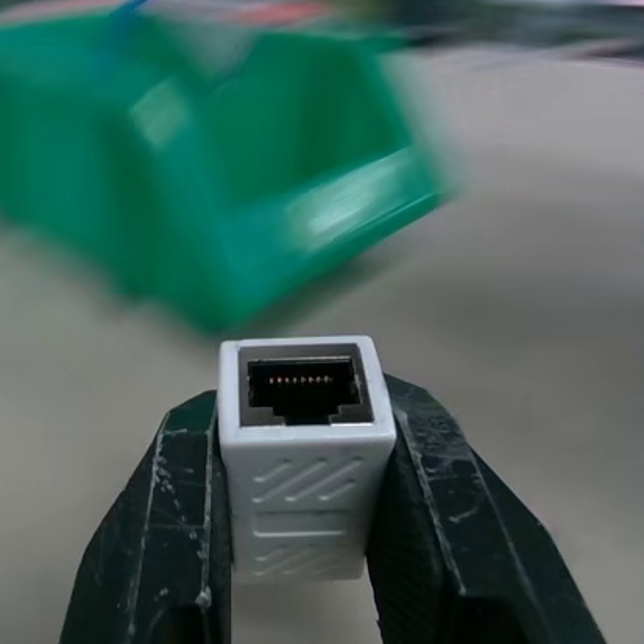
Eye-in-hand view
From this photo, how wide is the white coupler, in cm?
2.0cm
